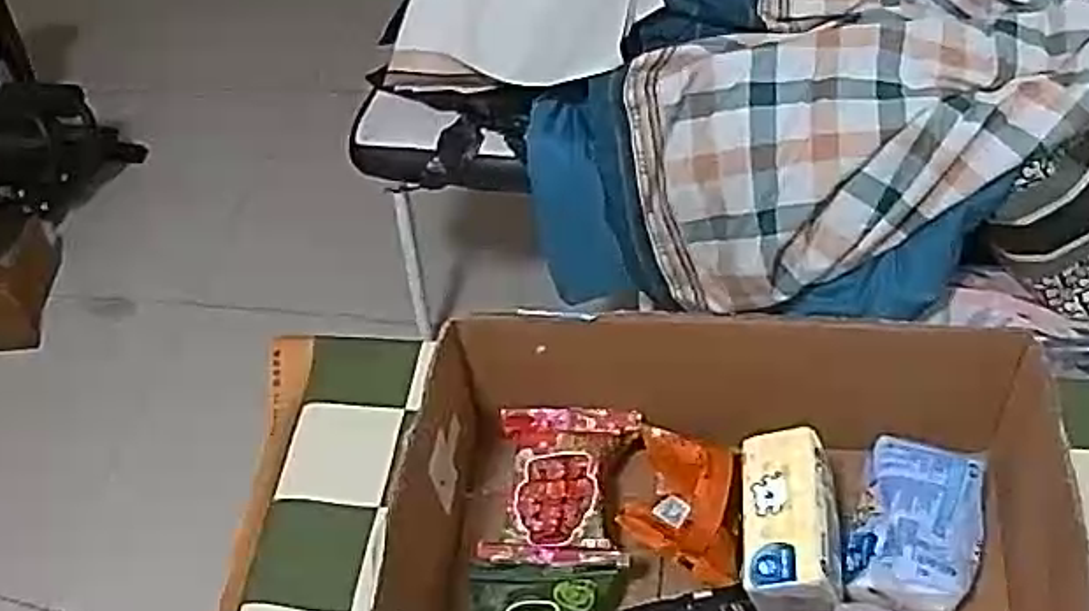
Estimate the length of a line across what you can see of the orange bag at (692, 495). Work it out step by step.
Physical span ≈ 6.6 cm
Edges: (674, 558), (708, 445)
Apparent span = sqrt((708 - 674)^2 + (558 - 445)^2) = 118 px
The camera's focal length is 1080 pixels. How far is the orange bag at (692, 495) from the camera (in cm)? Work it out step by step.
Distance = focal length * physical span / apparent span = 1080 * 6.6 / 118 = 60.4 cm
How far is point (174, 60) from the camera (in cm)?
221.9
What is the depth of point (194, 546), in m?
1.47
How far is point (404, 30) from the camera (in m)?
1.36
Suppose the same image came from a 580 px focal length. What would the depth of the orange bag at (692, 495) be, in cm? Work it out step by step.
Distance = focal length * physical span / apparent span = 580 * 6.6 / 118 = 32.4 cm
